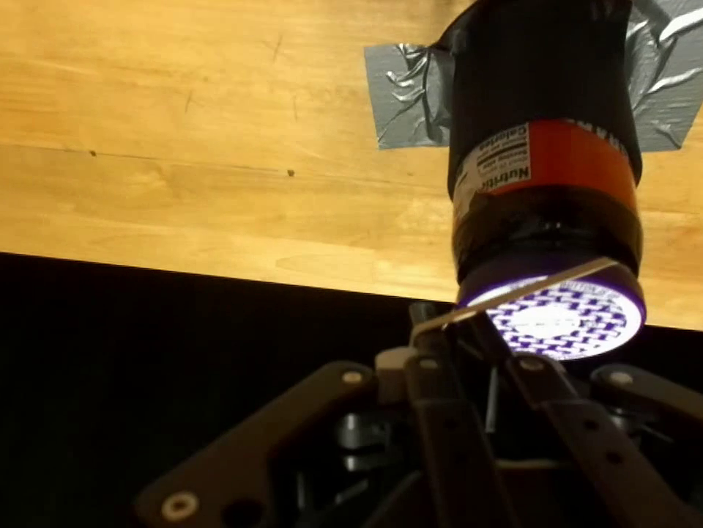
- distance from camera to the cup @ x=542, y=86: 22 cm
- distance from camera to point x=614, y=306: 19 cm
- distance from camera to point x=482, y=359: 15 cm
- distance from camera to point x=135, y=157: 37 cm
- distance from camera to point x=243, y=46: 28 cm
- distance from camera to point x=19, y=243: 51 cm
